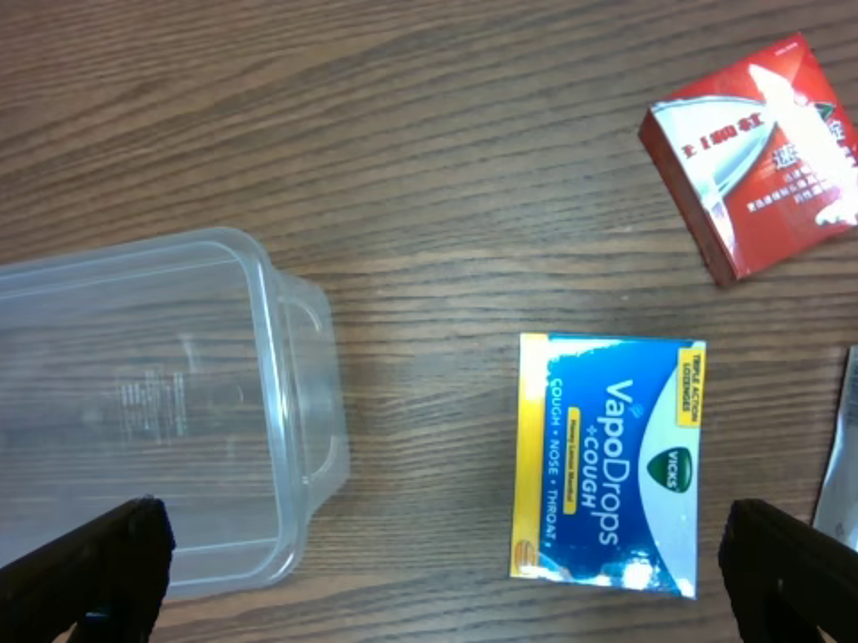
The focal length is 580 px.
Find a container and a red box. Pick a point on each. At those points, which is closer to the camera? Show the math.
Container: at (108, 375), depth ≈ 33.1 cm
Red box: at (774, 181), depth ≈ 25.0 cm
Comparison: 25.0 < 33.1
Closer to the camera: red box
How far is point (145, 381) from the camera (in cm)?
32.7
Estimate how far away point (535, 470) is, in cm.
26.3
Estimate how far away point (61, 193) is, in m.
0.342
